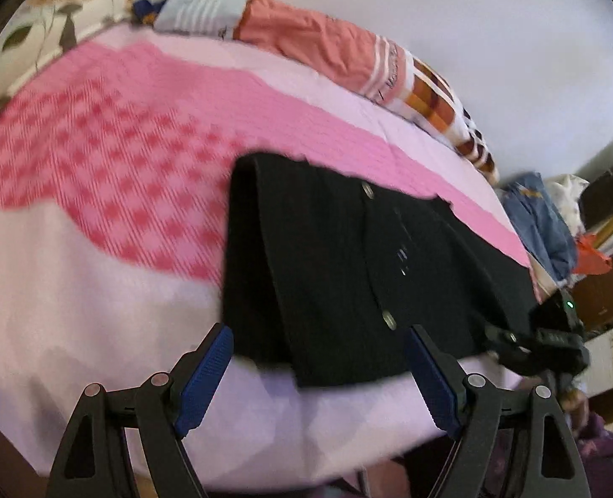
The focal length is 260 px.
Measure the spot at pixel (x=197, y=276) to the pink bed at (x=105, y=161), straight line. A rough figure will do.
approx. 128 mm
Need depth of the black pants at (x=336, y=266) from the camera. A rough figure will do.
approx. 182 mm
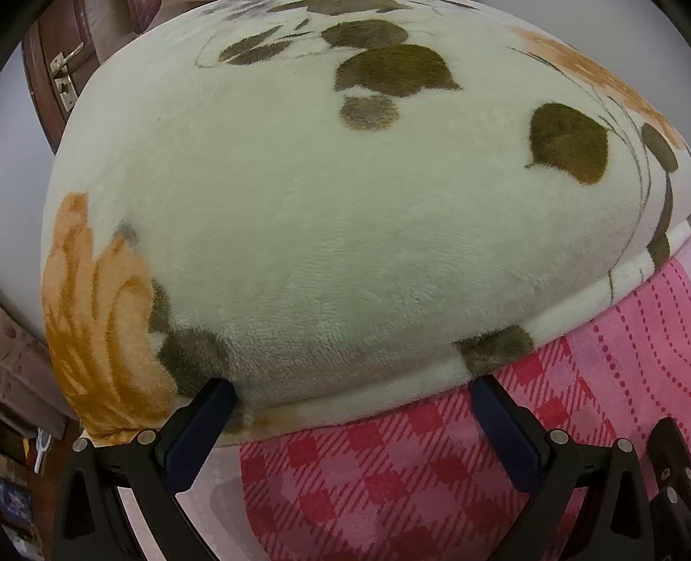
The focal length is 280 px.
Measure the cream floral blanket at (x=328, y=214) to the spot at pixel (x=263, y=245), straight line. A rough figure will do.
approx. 21 mm
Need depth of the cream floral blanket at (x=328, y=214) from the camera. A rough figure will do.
approx. 78 mm
